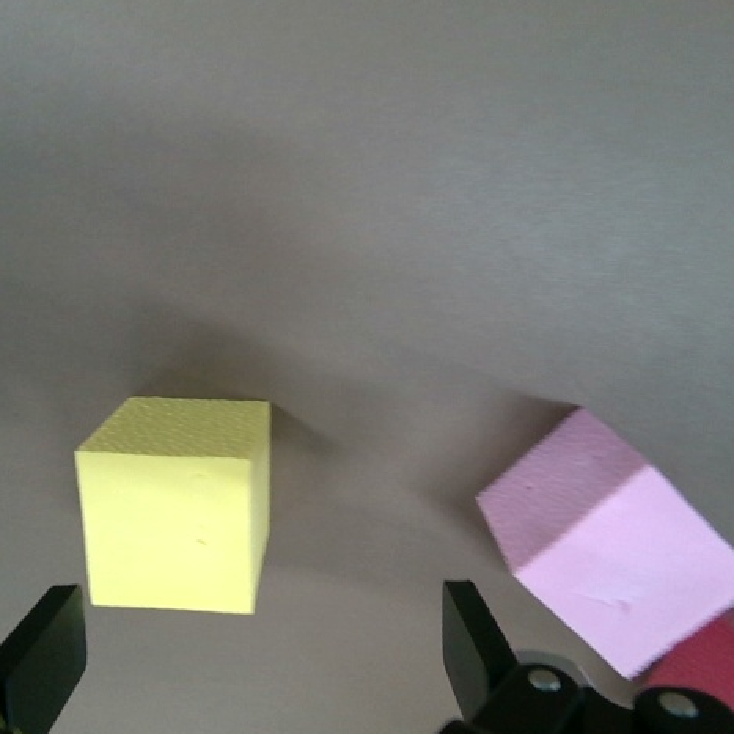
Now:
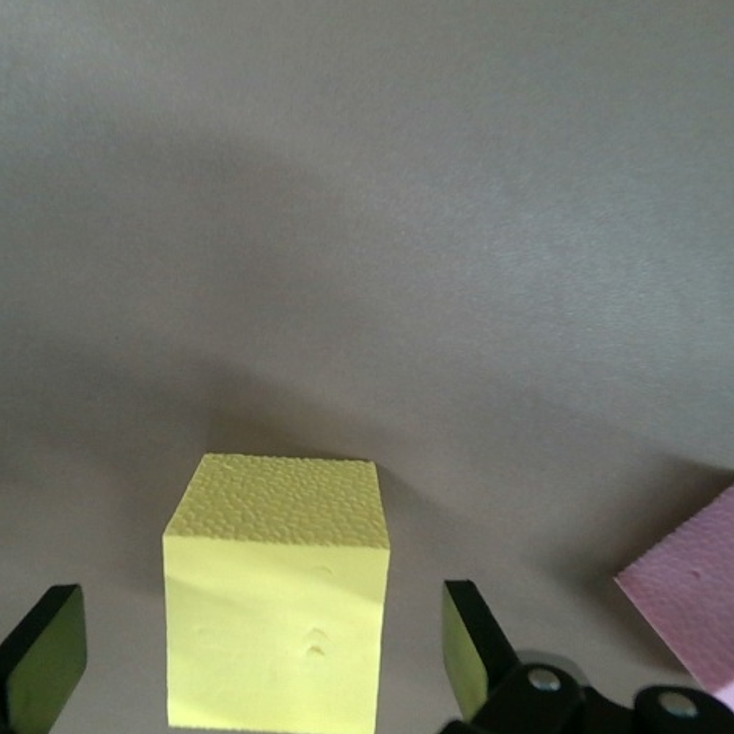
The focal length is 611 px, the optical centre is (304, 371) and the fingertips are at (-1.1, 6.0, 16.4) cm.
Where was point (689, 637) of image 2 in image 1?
[513, 535]
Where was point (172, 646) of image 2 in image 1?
[89, 541]
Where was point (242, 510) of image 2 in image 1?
[145, 434]
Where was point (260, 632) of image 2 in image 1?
[155, 527]
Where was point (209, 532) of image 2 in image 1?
[113, 449]
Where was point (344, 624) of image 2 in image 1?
[219, 520]
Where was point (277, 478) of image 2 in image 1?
[182, 413]
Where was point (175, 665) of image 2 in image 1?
[92, 556]
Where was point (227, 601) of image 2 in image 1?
[127, 502]
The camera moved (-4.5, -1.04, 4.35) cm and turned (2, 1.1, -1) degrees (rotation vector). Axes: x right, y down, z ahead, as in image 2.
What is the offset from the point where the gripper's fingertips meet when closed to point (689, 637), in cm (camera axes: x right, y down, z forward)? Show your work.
In image 1: (513, 535)
Lens distortion: small
With the camera's turn undone = (513, 535) rotated by (-2, -1.1, 1) degrees = (499, 561)
Shift in x = 499 - 689 = -190 px
Pixels from centre = 499 - 304 = 195 px
Depth = (focal length * move right - pixels from centre * move ahead) / shift = (611 * (-4.5) - 195 * 4.35) / (-190) = (-2749.5 - 848.25) / (-190) = -3597.75 / (-190) = 18.9 cm
Right of the camera: about 12.1 cm
Down from the camera: about 8.3 cm
From the fingertips = (right, down, depth) - fingertips = (12.1, 8.3, 18.9) - (-1.1, 6.0, 16.4) = (13.2, 2.3, 2.5) cm
Would the fingertips close on that exact spot? no
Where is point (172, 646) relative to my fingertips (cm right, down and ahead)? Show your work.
In image 1: (89, 541)
Lens distortion: small
With the camera's turn undone = (89, 541) rotated by (-2, -1.1, 1) degrees = (70, 562)
Shift in x = 70 - 172 = -102 px
Pixels from centre = 70 - 304 = -234 px
Depth = (focal length * move right - pixels from centre * move ahead) / shift = (611 * (-4.5) - (-234) * 4.35) / (-102) = (-2749.5 - (-1017.9)) / (-102) = -1731.6 / (-102) = 17.0 cm
Right of the camera = (x - centre x) * depth / focal length = (172 - 304) * 17.0 / 611 = -3.7 cm
Down from the camera = (y - centre y) * depth / focal length = (646 - 371) * 17.0 / 611 = 7.7 cm
From the fingertips = (right, down, depth) - fingertips = (-3.7, 7.7, 17.0) - (-1.1, 6.0, 16.4) = (-2.6, 1.7, 0.6) cm
Would the fingertips close on that exact spot? maybe
